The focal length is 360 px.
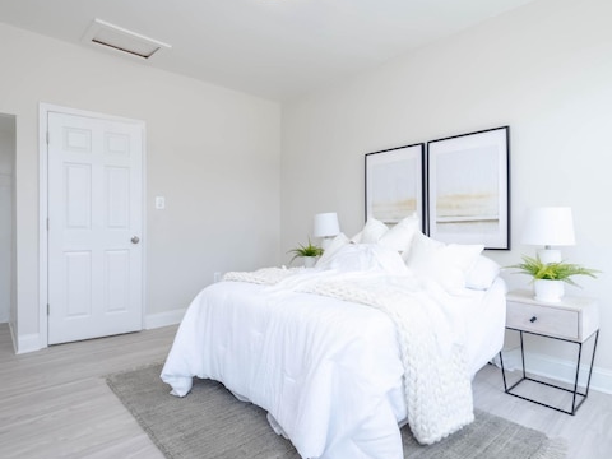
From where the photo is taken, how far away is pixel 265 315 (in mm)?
1793

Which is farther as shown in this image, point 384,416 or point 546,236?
point 546,236

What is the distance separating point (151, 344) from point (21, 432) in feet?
4.63

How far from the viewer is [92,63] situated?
3195 millimetres

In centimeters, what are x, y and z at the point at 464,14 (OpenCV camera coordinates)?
(119, -163, 288)

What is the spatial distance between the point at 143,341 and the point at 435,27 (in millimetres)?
3690

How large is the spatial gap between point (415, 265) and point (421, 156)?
1185 mm

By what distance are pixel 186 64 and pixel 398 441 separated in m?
3.63

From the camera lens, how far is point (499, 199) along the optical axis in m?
2.86

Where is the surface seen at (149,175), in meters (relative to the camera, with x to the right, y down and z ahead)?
(-1.62, -0.56, 3.57)

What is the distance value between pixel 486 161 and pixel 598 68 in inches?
32.0

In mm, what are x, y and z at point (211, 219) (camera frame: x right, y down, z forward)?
(-1115, -109, 4073)

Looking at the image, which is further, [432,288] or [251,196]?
[251,196]

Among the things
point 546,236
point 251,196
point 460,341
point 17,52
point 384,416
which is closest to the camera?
point 384,416

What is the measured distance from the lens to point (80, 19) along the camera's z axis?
2724mm

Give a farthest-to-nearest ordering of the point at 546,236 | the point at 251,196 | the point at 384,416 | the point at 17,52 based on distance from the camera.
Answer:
the point at 251,196
the point at 17,52
the point at 546,236
the point at 384,416

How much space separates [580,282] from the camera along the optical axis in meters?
2.55

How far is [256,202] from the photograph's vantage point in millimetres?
4510

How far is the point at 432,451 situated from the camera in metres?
1.65

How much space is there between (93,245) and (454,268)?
120 inches

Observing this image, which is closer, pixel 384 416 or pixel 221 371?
pixel 384 416

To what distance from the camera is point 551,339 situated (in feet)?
8.64

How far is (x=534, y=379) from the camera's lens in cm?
258
